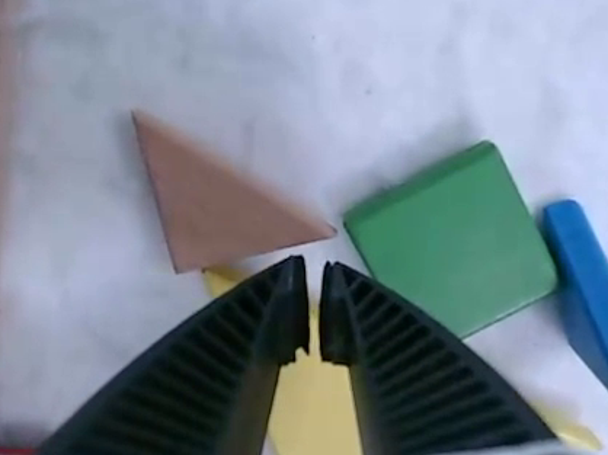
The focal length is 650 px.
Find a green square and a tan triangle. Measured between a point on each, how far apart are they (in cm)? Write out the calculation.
Green square: pixel (450, 239), depth: about 13.6 cm
Tan triangle: pixel (220, 217), depth: about 13.4 cm
Difference across the image: about 4.8 cm
Depth difference = 13.6 - 13.4 = 0.2 cm
Total distance = sqrt(difference across the image^2 + depth difference^2) = sqrt(4.8^2 + 0.2^2) = 4.8 cm
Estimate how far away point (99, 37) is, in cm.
13.6
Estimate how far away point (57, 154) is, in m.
0.140
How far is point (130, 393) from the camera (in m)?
0.089
